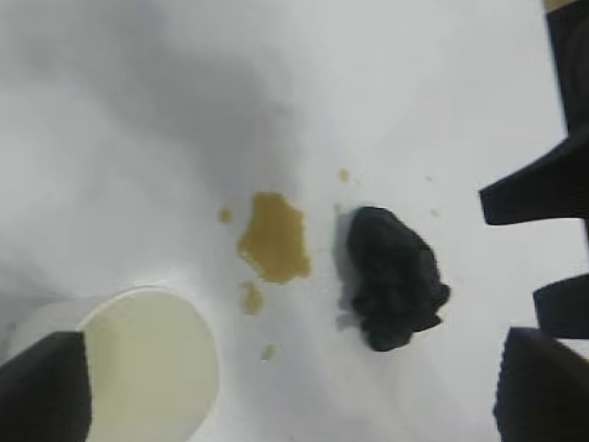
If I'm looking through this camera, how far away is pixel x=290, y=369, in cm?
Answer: 39.8 centimeters.
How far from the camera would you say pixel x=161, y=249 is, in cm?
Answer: 33.9 centimeters.
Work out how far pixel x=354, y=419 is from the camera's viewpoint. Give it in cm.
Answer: 43.6 centimeters.
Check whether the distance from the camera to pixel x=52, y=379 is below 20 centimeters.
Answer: Yes.
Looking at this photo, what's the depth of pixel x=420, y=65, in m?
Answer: 0.510 meters.
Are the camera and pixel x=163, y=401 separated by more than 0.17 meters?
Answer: Yes.
